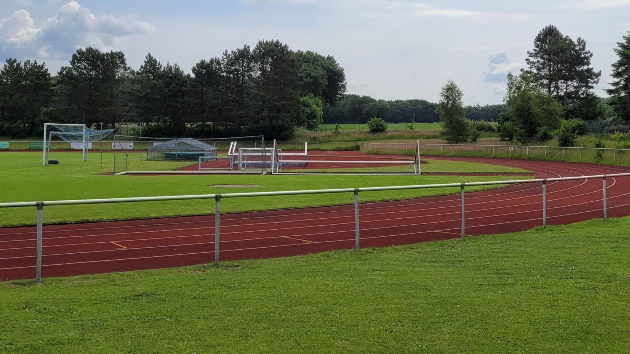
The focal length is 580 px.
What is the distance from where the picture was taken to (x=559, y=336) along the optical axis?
5.61m

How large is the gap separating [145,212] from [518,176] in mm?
22401

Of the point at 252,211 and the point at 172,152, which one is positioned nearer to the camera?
the point at 252,211

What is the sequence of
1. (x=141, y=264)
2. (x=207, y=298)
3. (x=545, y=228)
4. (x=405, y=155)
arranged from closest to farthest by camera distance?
(x=207, y=298) < (x=141, y=264) < (x=545, y=228) < (x=405, y=155)

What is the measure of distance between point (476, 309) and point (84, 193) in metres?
19.7

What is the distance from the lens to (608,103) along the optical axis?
72188 millimetres

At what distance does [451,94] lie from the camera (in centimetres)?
6635

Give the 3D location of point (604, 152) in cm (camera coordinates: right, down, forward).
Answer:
(2057, -177, 4178)

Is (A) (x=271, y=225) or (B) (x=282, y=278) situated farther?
(A) (x=271, y=225)

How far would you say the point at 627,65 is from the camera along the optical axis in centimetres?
6838

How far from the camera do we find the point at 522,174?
112 feet

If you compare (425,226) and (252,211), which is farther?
(252,211)

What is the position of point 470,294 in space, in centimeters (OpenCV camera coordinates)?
(188, 142, 707)

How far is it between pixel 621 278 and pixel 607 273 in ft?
1.02

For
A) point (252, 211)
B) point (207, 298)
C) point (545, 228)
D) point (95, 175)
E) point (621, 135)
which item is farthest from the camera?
point (621, 135)

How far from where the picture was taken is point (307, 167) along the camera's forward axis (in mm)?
43809

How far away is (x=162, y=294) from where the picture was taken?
7.11m

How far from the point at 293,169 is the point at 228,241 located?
29.0 m

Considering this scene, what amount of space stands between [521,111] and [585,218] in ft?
149

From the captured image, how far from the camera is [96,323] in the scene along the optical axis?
595 cm

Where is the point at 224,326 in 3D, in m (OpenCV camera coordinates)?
(-0.91, 1.50, 5.86)

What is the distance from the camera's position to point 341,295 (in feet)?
23.2

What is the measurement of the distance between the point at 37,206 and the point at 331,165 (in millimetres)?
38619
